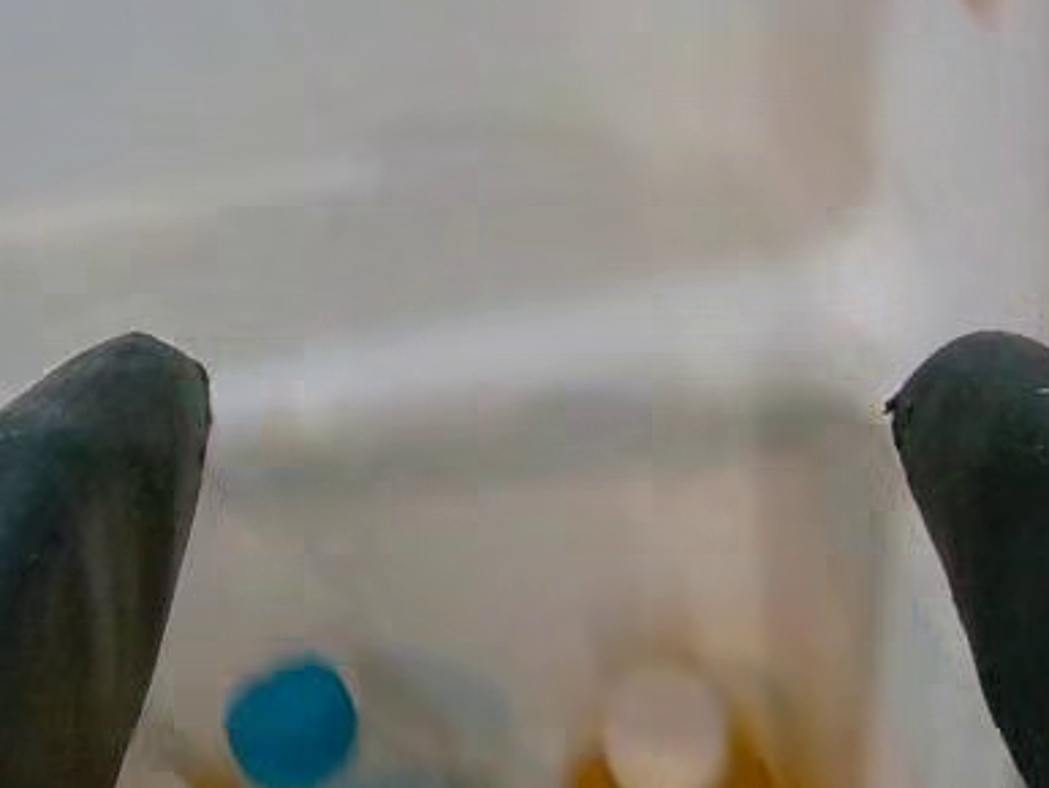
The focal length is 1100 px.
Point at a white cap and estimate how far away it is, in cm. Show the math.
Pixel: (669, 729)
Edges: (601, 740), (729, 740)
Span in the image = 729 - 601 = 128 px
True span ~ 3.0 cm
Distance = focal length * true span / span in the image = 1100 * 3.0 / 128 = 25.8 cm
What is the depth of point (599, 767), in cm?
26.9
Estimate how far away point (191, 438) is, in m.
0.095
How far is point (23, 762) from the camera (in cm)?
6.4
